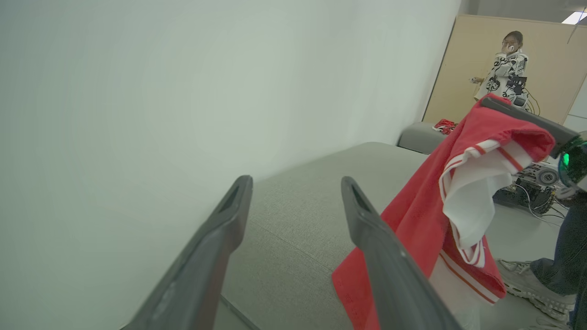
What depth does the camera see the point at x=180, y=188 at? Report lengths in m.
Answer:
0.485 metres
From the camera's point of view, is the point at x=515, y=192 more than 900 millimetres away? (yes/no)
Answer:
yes
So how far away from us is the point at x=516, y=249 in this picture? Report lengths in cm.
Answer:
103.5 centimetres
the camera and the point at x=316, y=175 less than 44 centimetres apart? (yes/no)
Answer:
no
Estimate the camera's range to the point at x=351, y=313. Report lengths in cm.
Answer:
34.5 centimetres
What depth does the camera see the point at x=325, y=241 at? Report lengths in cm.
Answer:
42.2 centimetres
